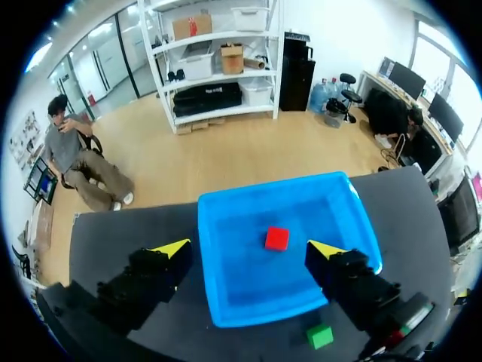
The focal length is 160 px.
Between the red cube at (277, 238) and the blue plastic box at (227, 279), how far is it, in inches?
3.8in

